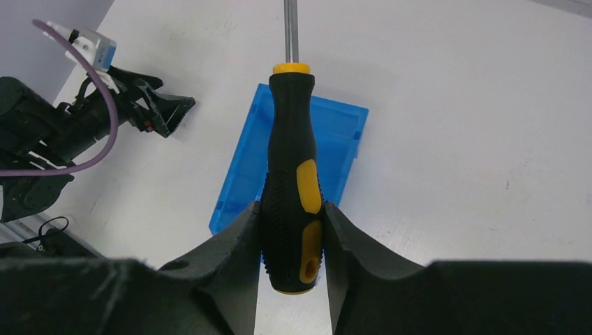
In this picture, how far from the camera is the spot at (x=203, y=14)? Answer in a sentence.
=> The spot at (x=203, y=14) is at a depth of 0.572 metres.
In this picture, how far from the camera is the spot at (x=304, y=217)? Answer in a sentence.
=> The spot at (x=304, y=217) is at a depth of 0.116 metres.
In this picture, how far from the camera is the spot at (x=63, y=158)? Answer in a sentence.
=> The spot at (x=63, y=158) is at a depth of 0.398 metres.
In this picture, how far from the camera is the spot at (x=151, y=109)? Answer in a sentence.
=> The spot at (x=151, y=109) is at a depth of 0.434 metres.
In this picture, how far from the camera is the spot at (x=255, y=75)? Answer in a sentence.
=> The spot at (x=255, y=75) is at a depth of 0.530 metres.
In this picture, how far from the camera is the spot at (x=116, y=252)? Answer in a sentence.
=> The spot at (x=116, y=252) is at a depth of 0.524 metres.
